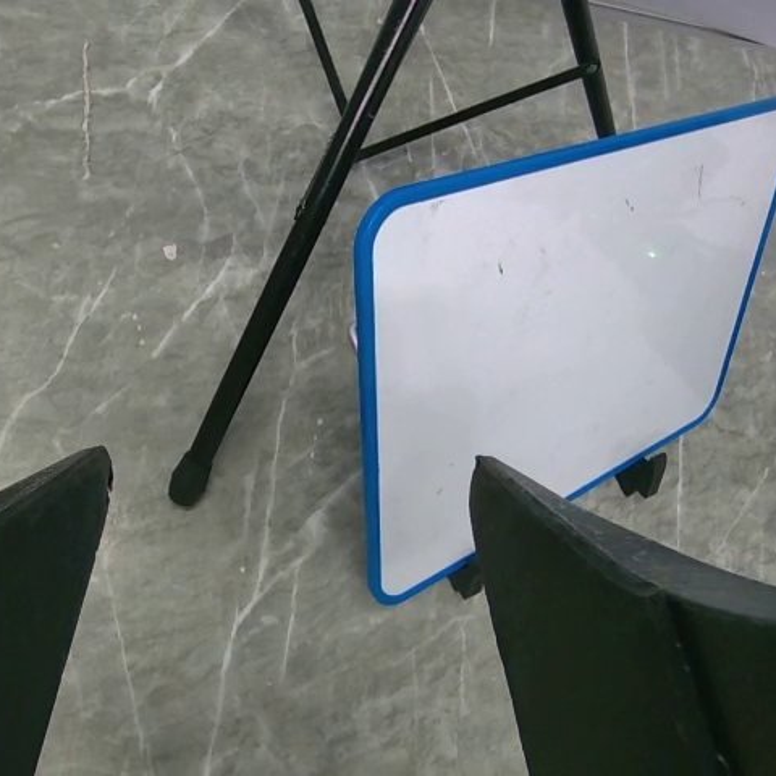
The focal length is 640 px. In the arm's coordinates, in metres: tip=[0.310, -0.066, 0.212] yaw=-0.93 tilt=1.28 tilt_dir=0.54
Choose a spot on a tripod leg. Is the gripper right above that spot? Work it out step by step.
Tripod leg: at (392, 44)
Going straight down, the gripper lands at: (181, 564)
Error right in the image ≈ 0.048 m
Error up in the image ≈ 0.191 m
Image right, in the arm's axes = (cos(yaw), sin(yaw)) = (cos(-0.93), sin(-0.93)) = (0.598, -0.802)
Image up, in the arm's axes = (-sin(yaw), cos(yaw)) = (0.802, 0.598)
Move = error right × image right + error up × image up = 0.048 × (0.598, -0.802) + 0.191 × (0.802, 0.598) = (0.182, 0.076) m
New position = tip + move = (0.310, -0.066) + (0.182, 0.076) = (0.492, 0.010) m
Distance to move = √(0.182² + 0.076²) = 0.197 m
Lined up (within 0.02 m)? 0.197 ≥ 0.02, so no
